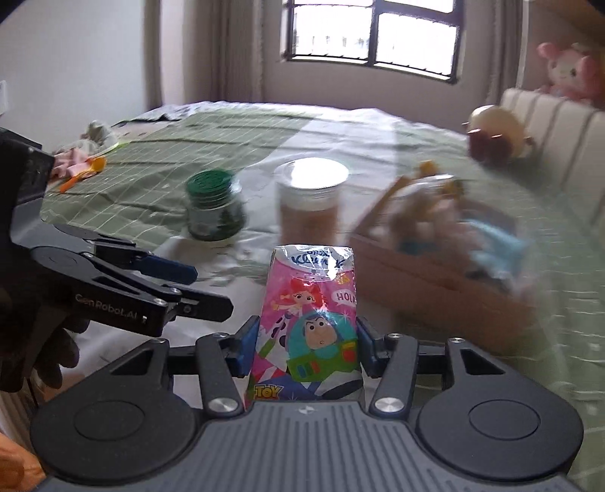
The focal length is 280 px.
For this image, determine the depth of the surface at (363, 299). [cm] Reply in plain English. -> Measured from the camera, the surface at (363, 299) is 27.7 cm away.
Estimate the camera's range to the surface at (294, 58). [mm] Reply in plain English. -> The surface at (294, 58) lies at roughly 1884 mm from the camera.
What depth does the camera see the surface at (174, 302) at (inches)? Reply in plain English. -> The estimated depth of the surface at (174, 302) from the camera is 5.5 in.
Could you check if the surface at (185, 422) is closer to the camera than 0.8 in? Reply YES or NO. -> NO
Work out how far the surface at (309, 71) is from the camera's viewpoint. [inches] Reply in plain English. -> The surface at (309, 71) is at a depth of 74.3 in.
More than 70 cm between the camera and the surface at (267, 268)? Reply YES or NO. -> NO
